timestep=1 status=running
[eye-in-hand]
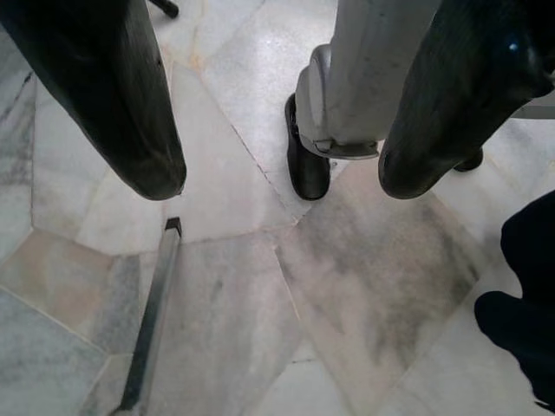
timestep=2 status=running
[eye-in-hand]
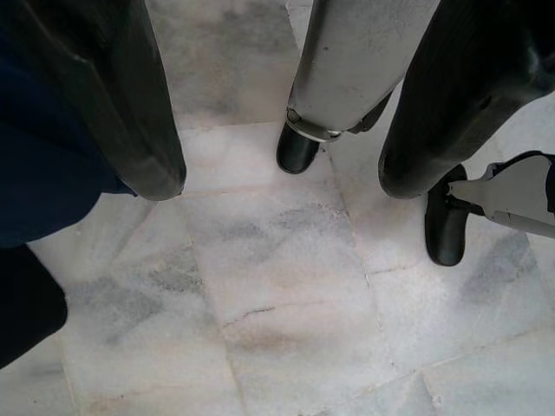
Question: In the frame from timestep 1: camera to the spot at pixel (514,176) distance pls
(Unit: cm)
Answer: 62.7 cm

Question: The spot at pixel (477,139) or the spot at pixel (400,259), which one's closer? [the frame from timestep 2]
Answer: The spot at pixel (477,139)

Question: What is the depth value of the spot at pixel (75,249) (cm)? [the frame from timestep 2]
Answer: 59.7 cm

